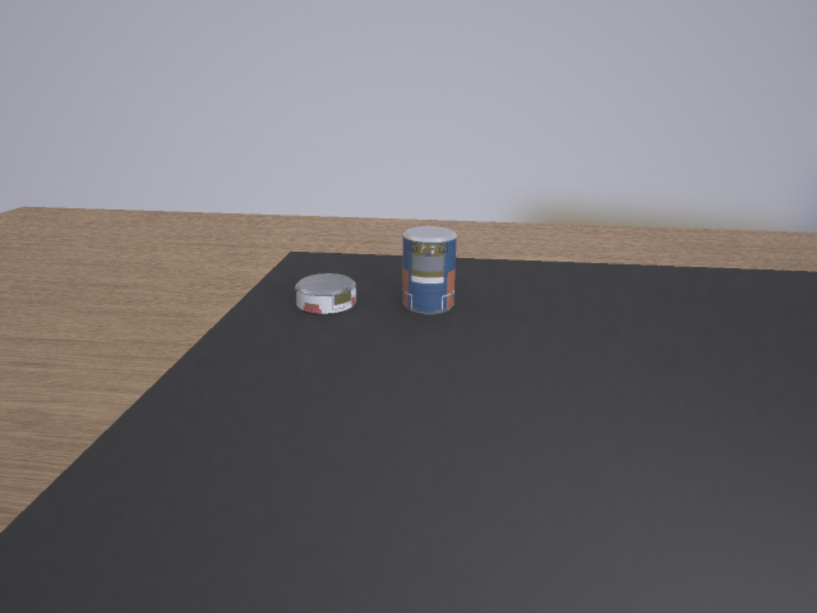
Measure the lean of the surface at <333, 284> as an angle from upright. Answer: 89°
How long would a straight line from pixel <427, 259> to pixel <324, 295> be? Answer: 5.8 inches
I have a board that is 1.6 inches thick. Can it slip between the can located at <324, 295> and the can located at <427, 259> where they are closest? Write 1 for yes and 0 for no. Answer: 1
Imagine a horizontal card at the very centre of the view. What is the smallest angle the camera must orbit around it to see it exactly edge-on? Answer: 23°
